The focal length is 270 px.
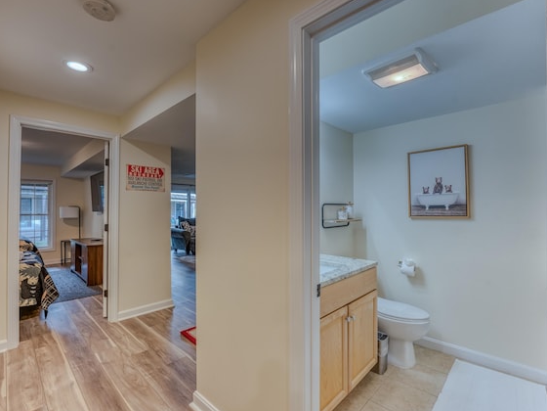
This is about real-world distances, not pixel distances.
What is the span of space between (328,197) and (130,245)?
2.35 meters

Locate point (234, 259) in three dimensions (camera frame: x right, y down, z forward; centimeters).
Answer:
(-21, 29, 146)

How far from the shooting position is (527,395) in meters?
1.89

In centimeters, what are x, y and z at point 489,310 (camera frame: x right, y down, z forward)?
(188, 91, 229)

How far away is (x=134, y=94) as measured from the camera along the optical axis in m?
2.55

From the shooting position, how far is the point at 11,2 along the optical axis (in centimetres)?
142

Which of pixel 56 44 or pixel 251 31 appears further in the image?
pixel 56 44

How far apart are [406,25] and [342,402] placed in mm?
2306

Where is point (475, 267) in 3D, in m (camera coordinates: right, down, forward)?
(1.81, 0.56, 2.37)

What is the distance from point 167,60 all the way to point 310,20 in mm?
1301

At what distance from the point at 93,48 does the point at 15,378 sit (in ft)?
8.09

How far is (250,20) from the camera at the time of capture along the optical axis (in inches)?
55.0

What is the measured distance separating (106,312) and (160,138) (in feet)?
6.91

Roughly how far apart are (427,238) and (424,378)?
1.23 meters

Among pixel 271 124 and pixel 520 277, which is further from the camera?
pixel 520 277

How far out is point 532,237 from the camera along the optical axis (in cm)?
211

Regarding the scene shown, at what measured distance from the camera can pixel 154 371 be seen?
213 cm

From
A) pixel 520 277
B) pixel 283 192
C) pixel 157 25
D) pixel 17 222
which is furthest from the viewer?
pixel 17 222

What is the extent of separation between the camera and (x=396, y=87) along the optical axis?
2.06 metres

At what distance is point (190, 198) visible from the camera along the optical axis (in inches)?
383

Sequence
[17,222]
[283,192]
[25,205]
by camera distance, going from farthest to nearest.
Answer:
[25,205]
[17,222]
[283,192]

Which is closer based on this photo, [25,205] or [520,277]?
[520,277]

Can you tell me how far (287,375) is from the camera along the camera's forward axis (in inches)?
46.2
